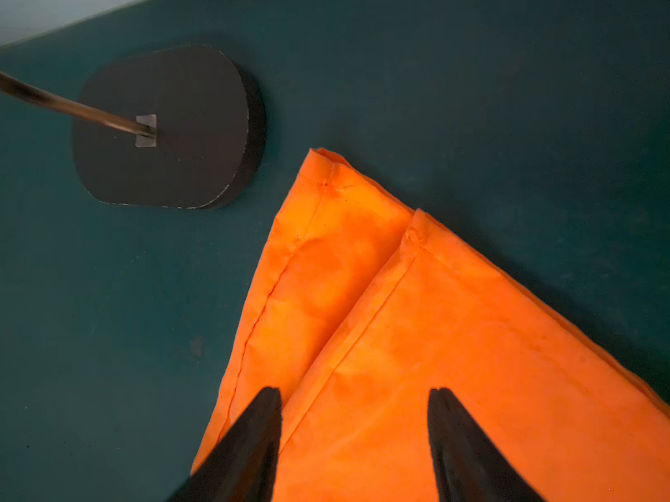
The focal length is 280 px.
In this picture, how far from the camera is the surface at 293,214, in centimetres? 19.5
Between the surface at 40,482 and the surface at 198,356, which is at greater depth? surface at 40,482
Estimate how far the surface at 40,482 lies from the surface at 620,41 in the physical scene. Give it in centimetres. 68.9
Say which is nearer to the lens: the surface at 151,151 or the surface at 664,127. surface at 664,127
